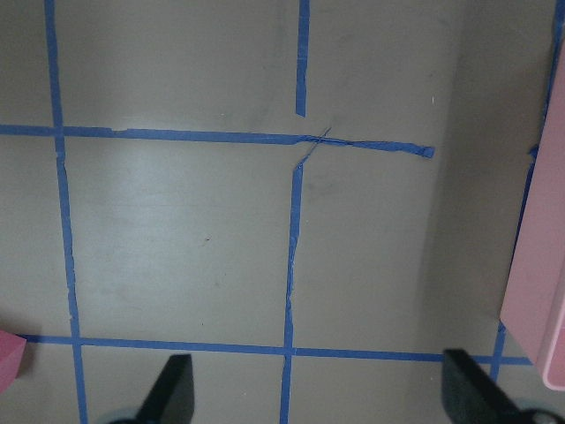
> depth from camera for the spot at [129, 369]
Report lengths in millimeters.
473 millimeters
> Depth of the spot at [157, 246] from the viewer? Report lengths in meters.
0.438 meters
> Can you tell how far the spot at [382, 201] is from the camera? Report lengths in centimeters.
42.3 centimeters
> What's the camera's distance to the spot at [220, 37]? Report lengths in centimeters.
38.9 centimeters
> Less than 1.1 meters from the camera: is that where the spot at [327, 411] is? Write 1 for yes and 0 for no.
1
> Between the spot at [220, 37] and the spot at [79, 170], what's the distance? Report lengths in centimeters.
19.6 centimeters
